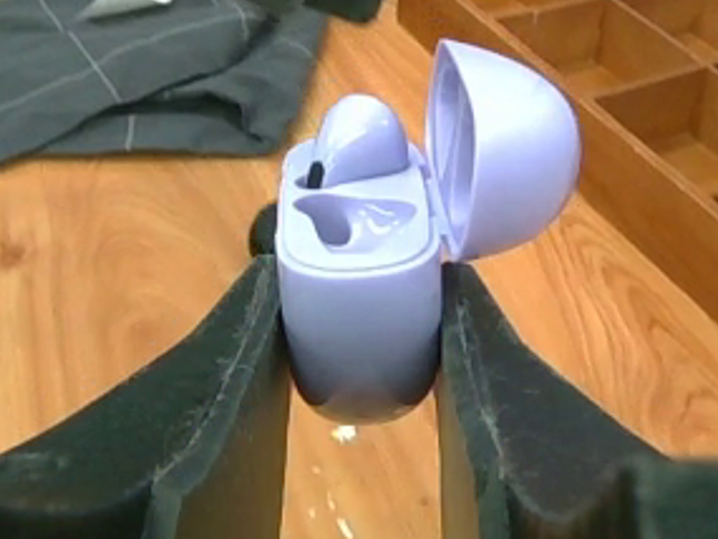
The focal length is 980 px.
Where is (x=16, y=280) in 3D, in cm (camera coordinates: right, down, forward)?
(-14.7, 0.4, 43.3)

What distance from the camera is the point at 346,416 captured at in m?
0.128

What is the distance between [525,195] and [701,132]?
17.55 inches

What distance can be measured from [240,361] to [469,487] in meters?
0.035

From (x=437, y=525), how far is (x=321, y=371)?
25.3 centimetres

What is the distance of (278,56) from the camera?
0.543 m

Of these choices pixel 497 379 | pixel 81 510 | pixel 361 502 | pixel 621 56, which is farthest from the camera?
pixel 621 56

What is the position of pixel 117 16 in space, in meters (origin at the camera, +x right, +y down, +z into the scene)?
(-0.138, -0.145, 0.555)

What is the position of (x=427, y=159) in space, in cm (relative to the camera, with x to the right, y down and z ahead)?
(1.0, -1.6, 13.8)

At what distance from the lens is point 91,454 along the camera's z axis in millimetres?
81

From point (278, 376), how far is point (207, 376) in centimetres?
2.2

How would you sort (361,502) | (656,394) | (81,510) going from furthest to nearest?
(656,394) > (361,502) > (81,510)

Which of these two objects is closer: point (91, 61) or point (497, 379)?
point (497, 379)

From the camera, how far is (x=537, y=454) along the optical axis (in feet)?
0.261

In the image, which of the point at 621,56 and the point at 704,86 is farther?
the point at 621,56

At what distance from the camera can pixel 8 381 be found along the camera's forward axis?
1.296ft

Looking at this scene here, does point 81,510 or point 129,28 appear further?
point 129,28

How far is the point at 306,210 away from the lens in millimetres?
130

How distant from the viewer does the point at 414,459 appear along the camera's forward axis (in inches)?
14.89

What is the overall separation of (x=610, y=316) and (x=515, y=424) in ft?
1.195

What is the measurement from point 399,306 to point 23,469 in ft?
0.173

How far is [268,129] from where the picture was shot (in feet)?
1.664

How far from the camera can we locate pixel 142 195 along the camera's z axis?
0.480 metres
